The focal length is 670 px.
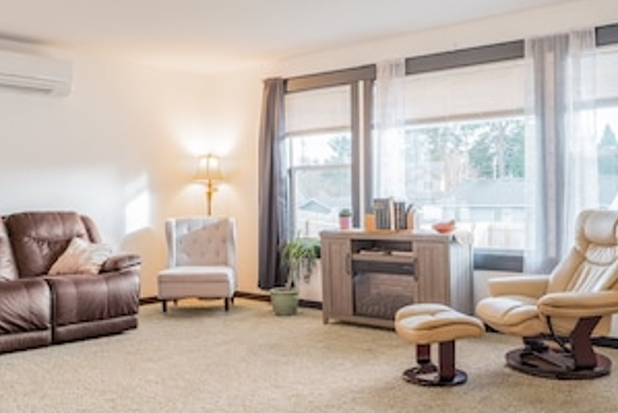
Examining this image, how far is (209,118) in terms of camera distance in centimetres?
757

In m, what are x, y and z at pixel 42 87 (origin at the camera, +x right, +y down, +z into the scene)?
(-2.36, -1.05, 5.98)

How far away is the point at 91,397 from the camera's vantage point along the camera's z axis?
378 cm

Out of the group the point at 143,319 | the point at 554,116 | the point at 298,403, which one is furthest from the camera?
the point at 143,319

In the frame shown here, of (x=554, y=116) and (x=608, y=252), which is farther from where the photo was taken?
(x=554, y=116)

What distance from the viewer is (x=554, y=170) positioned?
493cm

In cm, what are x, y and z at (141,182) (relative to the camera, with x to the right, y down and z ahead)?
(-173, -25, 695)

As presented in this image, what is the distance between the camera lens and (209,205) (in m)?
7.51

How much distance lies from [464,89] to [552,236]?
4.76 ft

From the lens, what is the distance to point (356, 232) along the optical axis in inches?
225

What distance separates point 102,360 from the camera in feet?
15.2

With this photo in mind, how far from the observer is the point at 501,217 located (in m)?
5.40

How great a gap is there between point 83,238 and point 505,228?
3.64 m

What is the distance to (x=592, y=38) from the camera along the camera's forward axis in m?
4.77

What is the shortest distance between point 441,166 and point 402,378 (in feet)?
7.64

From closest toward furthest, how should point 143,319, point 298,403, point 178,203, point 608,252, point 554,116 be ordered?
point 298,403
point 608,252
point 554,116
point 143,319
point 178,203

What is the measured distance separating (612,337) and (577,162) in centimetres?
129

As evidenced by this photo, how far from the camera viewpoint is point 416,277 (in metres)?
5.31

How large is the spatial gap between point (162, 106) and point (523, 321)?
4647mm

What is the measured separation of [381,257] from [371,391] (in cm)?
194

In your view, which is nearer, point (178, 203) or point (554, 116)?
point (554, 116)

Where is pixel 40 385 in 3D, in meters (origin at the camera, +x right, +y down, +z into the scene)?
(-1.61, 1.08, 4.06)
